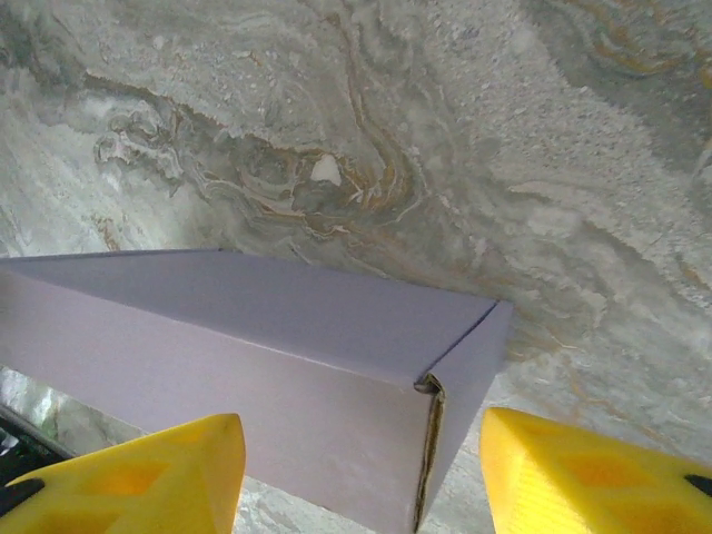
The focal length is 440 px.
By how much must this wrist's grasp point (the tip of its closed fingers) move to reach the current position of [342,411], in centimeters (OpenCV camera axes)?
(-0.5, 0.2, 2.1)

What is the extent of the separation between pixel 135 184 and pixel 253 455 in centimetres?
28.6

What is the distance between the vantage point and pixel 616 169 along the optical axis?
204 mm

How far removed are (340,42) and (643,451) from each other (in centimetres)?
25.9

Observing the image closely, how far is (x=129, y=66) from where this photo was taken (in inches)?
13.38

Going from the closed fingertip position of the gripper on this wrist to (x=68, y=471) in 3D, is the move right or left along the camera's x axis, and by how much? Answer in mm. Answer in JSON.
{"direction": "left", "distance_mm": 47}

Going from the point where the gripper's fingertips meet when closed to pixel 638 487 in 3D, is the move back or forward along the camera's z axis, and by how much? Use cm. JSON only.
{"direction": "back", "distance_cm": 3.2}

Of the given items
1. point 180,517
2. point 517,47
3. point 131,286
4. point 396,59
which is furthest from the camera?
point 396,59

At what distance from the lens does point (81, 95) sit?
36.7cm

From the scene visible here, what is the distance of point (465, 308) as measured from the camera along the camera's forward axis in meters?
0.202

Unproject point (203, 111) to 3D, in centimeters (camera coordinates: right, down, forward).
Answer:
(-11.1, -11.2, 31.0)

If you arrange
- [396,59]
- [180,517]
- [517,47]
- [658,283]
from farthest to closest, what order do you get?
1. [396,59]
2. [517,47]
3. [658,283]
4. [180,517]

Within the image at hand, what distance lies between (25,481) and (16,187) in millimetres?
460

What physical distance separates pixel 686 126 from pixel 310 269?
0.201 metres

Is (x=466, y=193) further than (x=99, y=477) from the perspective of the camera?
Yes

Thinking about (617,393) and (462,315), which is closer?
(462,315)

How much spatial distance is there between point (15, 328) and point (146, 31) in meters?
0.258

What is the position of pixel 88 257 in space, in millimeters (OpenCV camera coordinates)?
(-140, -5, 224)

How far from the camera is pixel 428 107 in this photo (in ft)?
0.789

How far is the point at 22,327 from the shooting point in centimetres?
17.5

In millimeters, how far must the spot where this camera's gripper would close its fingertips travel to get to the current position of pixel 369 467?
26

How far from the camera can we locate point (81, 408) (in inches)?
15.29

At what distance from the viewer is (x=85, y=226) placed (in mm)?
374

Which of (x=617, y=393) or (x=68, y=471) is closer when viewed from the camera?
(x=68, y=471)

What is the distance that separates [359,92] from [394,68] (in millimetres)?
24

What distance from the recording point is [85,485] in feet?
0.212

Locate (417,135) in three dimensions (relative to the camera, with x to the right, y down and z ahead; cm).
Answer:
(3.4, -7.4, 24.4)
